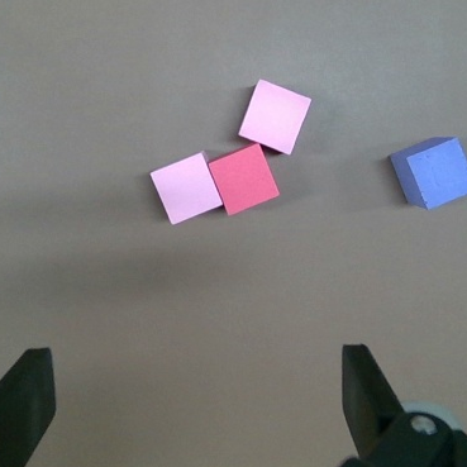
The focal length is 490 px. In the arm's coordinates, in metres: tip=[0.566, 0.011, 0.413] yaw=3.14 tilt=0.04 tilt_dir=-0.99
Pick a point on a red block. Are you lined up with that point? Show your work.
Red block: at (242, 172)
Going straight down, the gripper lands at: (226, 203)
Offset right in the image ≈ 0.018 m
Offset up in the image ≈ 0.033 m
Image right, in the arm's axes = (cos(yaw), sin(yaw)) = (cos(3.14), sin(3.14)) = (-1.000, 0.002)
Image up, in the arm's axes = (-sin(yaw), cos(yaw)) = (-0.002, -1.000)
Move = offset right × image right + offset up × image up = 0.018 × (-1.000, 0.002) + 0.033 × (-0.002, -1.000) = (-0.018, -0.033) m
Goal = tip + move = (0.566, 0.011) + (-0.018, -0.033) = (0.548, -0.022) m
Distance to move = √((-0.018)² + (-0.033)²) = 0.038 m
Lined up (within 0.02 m)? 0.038 ≥ 0.02, so no
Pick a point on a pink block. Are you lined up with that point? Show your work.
Pink block: at (277, 109)
Going straight down, the gripper lands at: (226, 203)
Offset right in the image ≈ 0.055 m
Offset up in the image ≈ 0.099 m
Image right, in the arm's axes = (cos(yaw), sin(yaw)) = (cos(3.14), sin(3.14)) = (-1.000, 0.002)
Image up, in the arm's axes = (-sin(yaw), cos(yaw)) = (-0.002, -1.000)
Move = offset right × image right + offset up × image up = 0.055 × (-1.000, 0.002) + 0.099 × (-0.002, -1.000) = (-0.055, -0.099) m
Goal = tip + move = (0.566, 0.011) + (-0.055, -0.099) = (0.511, -0.088) m
Distance to move = √((-0.055)² + (-0.099)²) = 0.113 m
Lined up (within 0.02 m)? 0.113 ≥ 0.02, so no
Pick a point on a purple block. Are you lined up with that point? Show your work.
Purple block: at (433, 168)
Going straight down, the gripper lands at: (226, 203)
Offset right in the image ≈ 0.219 m
Offset up in the image ≈ 0.035 m
Image right, in the arm's axes = (cos(yaw), sin(yaw)) = (cos(3.14), sin(3.14)) = (-1.000, 0.002)
Image up, in the arm's axes = (-sin(yaw), cos(yaw)) = (-0.002, -1.000)
Move = offset right × image right + offset up × image up = 0.219 × (-1.000, 0.002) + 0.035 × (-0.002, -1.000) = (-0.219, -0.035) m
Goal = tip + move = (0.566, 0.011) + (-0.219, -0.035) = (0.347, -0.024) m
Distance to move = √((-0.219)² + (-0.035)²) = 0.222 m
Lined up (within 0.02 m)? 0.222 ≥ 0.02, so no
